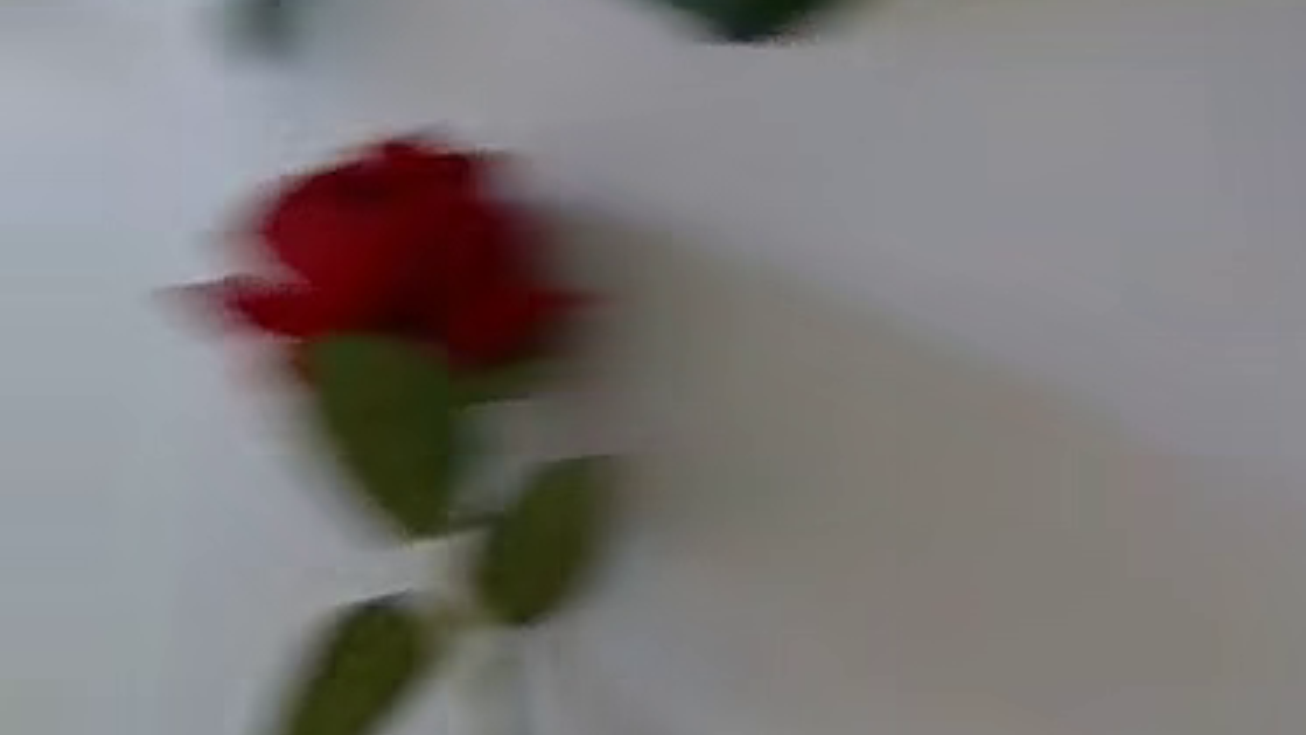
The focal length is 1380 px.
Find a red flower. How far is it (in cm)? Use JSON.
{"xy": [421, 239], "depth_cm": 32.3}
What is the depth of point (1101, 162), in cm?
32.0
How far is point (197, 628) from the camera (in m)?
0.430
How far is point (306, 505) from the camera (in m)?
0.415
